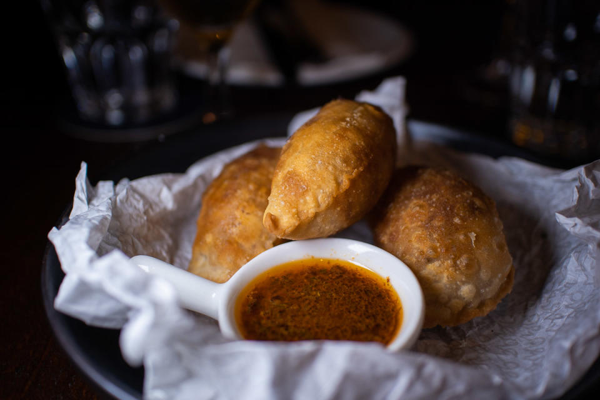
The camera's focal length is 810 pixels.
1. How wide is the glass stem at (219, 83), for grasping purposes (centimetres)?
1.2 cm
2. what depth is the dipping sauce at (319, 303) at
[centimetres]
31.0 cm
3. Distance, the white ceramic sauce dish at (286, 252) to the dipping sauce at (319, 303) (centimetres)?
3.0 cm
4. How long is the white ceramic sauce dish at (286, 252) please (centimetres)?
11.0 cm
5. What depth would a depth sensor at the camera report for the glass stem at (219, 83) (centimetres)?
50.9 cm
